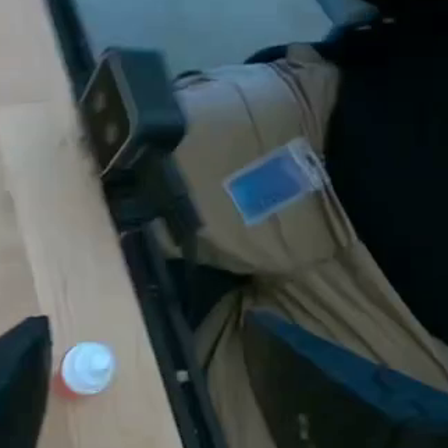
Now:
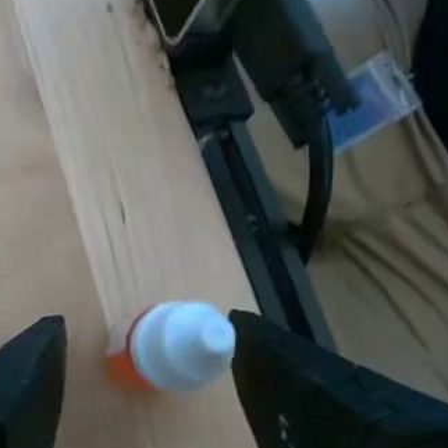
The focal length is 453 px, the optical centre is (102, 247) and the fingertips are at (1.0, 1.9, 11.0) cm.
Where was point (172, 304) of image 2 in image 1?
[83, 344]
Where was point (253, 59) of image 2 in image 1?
[148, 190]
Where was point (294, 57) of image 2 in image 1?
[168, 196]
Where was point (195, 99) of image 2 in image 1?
[119, 206]
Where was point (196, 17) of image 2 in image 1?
[114, 162]
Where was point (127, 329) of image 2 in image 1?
[61, 358]
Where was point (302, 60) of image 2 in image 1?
[172, 198]
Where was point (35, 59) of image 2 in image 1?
[13, 181]
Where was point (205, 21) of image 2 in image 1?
[119, 164]
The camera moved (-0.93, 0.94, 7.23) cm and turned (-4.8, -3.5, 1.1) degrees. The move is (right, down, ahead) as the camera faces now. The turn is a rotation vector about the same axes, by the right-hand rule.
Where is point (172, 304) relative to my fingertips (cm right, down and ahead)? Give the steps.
In image 1: (83, 344)
Lens distortion: small
With the camera's turn undone = (83, 344) rotated by (4.8, 3.5, -1.1) degrees = (112, 305)
Parallax in x = 112 - 172 = -60 px
Pixels from centre = 112 - 102 = 10 px
Depth = (focal length * move right - pixels from centre * move ahead) / parallax = (453 * (-0.93) - 10 * 7.23) / (-60) = (-421.29 - 72.3) / (-60) = -493.59 / (-60) = 8.2 cm
Right of the camera = (x - centre x) * depth / focal length = (172 - 102) * 8.2 / 453 = 1.3 cm
Down from the camera = (y - centre y) * depth / focal length = (304 - 247) * 8.2 / 453 = 1.0 cm
Offset = (right, down, depth) - fingertips = (1.3, 1.0, 8.2) - (1.0, 1.9, 11.0) = (0.3, -0.9, -2.8) cm
Would the fingertips close on that exact spot? maybe
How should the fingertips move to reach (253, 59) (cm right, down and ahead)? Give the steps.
In image 1: (148, 190)
Lens distortion: small
With the camera's turn undone = (148, 190) rotated by (4.8, 3.5, -1.1) degrees = (176, 149)
Parallax in y = 149 - 59 = 90 px
Pixels from centre = 149 - 247 = -98 px
Depth = (focal length * move down - pixels from centre * move ahead) / parallax = (453 * 0.94 - (-98) * 7.23) / 90 = (425.82 - (-708.54)) / 90 = 1134.36 / 90 = 12.6 cm
Right of the camera = (x - centre x) * depth / focal length = (253 - 102) * 12.6 / 453 = 4.2 cm
Down from the camera = (y - centre y) * depth / focal length = (59 - 247) * 12.6 / 453 = -5.2 cm
Offset = (right, down, depth) - fingertips = (4.2, -5.2, 12.6) - (1.0, 1.9, 11.0) = (3.2, -7.1, 1.6) cm
Would the fingertips close on that exact spot? no
